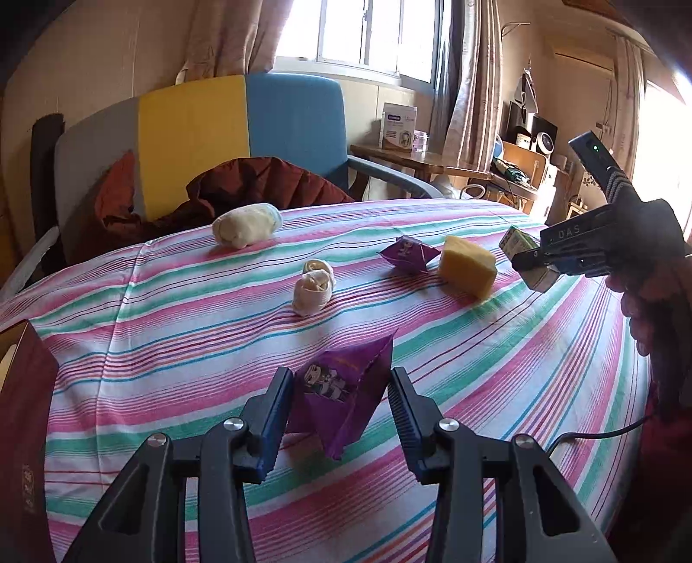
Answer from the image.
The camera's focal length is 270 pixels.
[request] Which one's further back, the spot at x=341, y=436 or the spot at x=441, y=181? Tell me briefly.
[reply] the spot at x=441, y=181
[request] distance from camera to the spot at x=207, y=168 (mm)? Tell me briefly.
[reply] Looks like 702 mm.
[request] Is the distance from the camera to the spot at x=312, y=328 greater than the distance to the spot at x=561, y=313? Reply YES or NO.
[reply] NO
[request] Relative to the spot at x=345, y=334, how far back does the spot at x=514, y=235 sit (mm)? Tell me briefly.
[reply] It's 34 mm farther away.
[request] How far is it from the spot at x=441, y=181 over to the spot at x=312, y=328 (mm)? Tell me briefly.
[reply] That's roughly 1091 mm.
[request] Judging from the image, how far is the spot at x=341, y=436 from the spot at x=514, y=235 (mm)? Tell me briefly.
[reply] They're about 258 mm apart.
